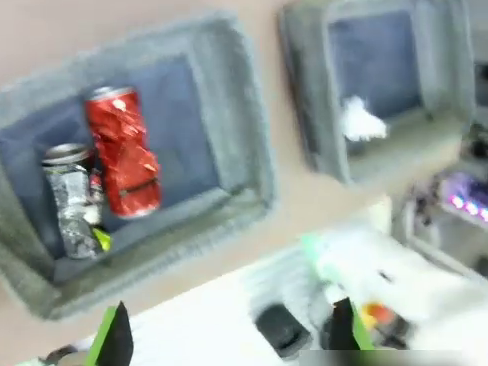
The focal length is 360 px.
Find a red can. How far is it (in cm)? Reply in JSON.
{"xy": [131, 167], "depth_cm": 33.4}
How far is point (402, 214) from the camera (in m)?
1.943
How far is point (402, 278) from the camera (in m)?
0.563
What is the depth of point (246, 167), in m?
0.409
